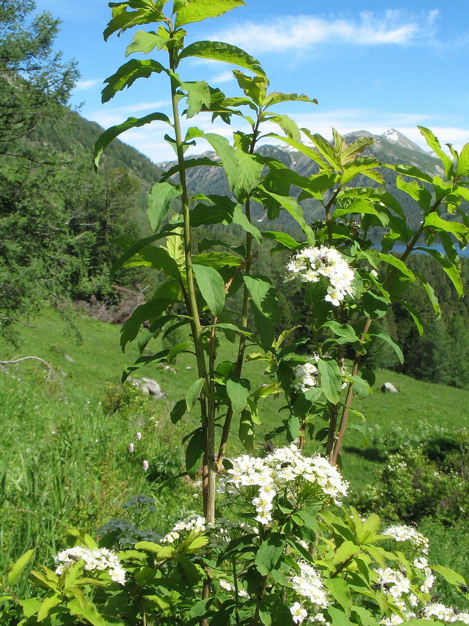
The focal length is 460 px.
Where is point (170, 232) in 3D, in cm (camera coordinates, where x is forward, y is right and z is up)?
(133, -19, 23)

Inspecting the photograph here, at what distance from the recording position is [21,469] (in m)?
3.78

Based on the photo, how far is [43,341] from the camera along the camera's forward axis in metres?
21.5

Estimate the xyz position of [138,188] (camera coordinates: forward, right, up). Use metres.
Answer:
(44.62, -9.33, 12.06)

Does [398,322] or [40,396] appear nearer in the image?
[40,396]

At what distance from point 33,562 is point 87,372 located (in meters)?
17.8

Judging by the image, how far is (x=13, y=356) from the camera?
1728cm

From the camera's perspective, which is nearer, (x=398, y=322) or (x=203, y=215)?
(x=203, y=215)

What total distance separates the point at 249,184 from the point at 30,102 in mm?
13131

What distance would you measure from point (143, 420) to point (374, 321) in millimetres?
6897

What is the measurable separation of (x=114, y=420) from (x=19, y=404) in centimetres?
135

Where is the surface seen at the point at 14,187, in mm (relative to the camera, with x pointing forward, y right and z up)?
(12274, -5837, 3343)

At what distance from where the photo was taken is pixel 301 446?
64.4 inches

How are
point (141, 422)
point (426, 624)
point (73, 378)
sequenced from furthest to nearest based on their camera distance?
point (73, 378), point (141, 422), point (426, 624)

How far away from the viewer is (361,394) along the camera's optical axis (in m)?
1.50

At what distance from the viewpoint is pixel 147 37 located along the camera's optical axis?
111 cm

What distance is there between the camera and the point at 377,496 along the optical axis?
12.8 metres

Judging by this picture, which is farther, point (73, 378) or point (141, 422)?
point (73, 378)

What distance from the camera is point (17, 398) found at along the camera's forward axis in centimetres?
702

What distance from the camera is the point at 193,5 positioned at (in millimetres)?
1234

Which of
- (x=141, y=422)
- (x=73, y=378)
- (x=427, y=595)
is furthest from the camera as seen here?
(x=73, y=378)

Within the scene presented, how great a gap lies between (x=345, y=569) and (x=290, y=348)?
652mm

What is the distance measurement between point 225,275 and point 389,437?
78.0 ft
